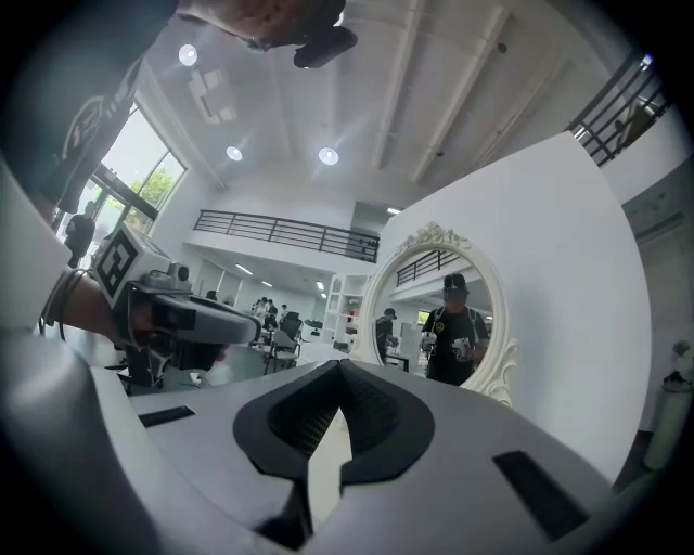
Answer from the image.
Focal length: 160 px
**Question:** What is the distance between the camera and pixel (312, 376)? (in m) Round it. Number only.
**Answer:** 0.08

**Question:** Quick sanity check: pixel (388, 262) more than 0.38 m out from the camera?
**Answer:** yes

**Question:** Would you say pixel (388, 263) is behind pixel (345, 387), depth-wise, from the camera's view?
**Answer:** yes

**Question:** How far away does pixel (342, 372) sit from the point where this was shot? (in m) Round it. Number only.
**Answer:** 0.09

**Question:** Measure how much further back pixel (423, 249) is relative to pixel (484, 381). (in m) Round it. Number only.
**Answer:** 0.28

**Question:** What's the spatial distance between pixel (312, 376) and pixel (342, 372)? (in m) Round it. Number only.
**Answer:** 0.02

